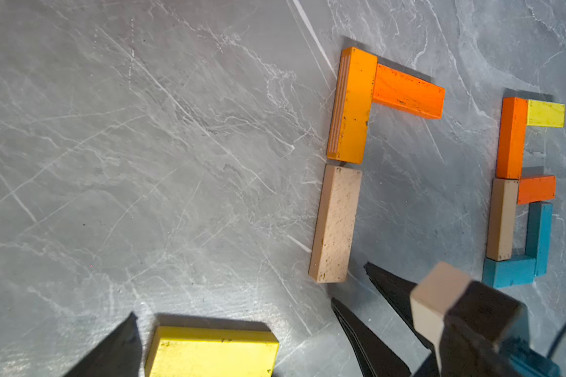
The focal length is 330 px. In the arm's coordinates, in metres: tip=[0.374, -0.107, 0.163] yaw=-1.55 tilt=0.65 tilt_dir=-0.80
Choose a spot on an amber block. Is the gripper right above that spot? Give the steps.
Amber block: pixel (352, 105)
Going straight down, the gripper lands at: (189, 223)
Error right in the picture ≈ 0.127 m
Error up in the picture ≈ 0.078 m
Picture right, in the arm's axes = (cos(yaw), sin(yaw)) = (cos(-1.55), sin(-1.55)) = (0.021, -1.000)
Picture up, in the arm's axes = (-sin(yaw), cos(yaw)) = (1.000, 0.021)
Move = error right * picture right + error up * picture up = 0.127 * (0.021, -1.000) + 0.078 * (1.000, 0.021) = (0.081, -0.125) m
New position = tip + move = (0.374, -0.107) + (0.081, -0.125) = (0.455, -0.232) m
Length of the move = sqrt(0.081^2 + (-0.125)^2) = 0.149 m
Lined up (within 0.02 m)? 0.149 >= 0.02, so no
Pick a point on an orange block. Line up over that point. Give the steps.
Orange block: pixel (408, 95)
Going straight down, the gripper lands at: (189, 223)
Error right in the picture ≈ 0.190 m
Error up in the picture ≈ 0.090 m
Picture right, in the arm's axes = (cos(yaw), sin(yaw)) = (cos(-1.55), sin(-1.55)) = (0.021, -1.000)
Picture up, in the arm's axes = (-sin(yaw), cos(yaw)) = (1.000, 0.021)
Move = error right * picture right + error up * picture up = 0.190 * (0.021, -1.000) + 0.090 * (1.000, 0.021) = (0.094, -0.188) m
New position = tip + move = (0.374, -0.107) + (0.094, -0.188) = (0.468, -0.295) m
Length of the move = sqrt(0.094^2 + (-0.188)^2) = 0.210 m
Already lined up (within 0.02 m)? 0.210 >= 0.02, so no
